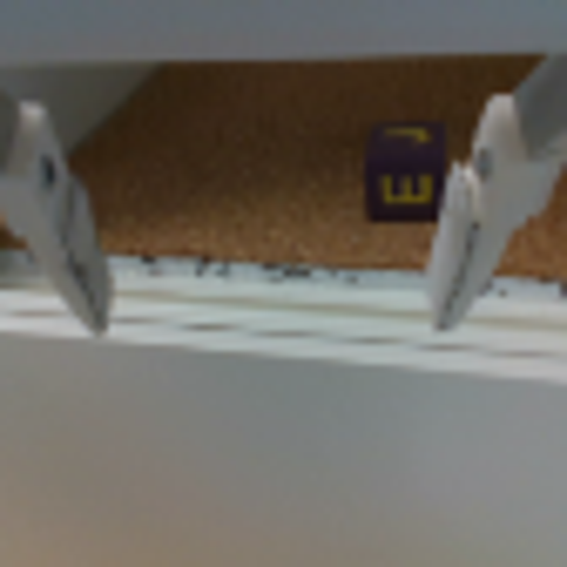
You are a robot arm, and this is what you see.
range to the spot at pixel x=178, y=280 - 31.2 cm
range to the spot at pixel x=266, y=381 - 27.5 cm
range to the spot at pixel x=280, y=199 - 33.5 cm
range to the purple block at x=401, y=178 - 30.7 cm
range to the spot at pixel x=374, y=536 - 25.1 cm
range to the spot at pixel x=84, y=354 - 29.5 cm
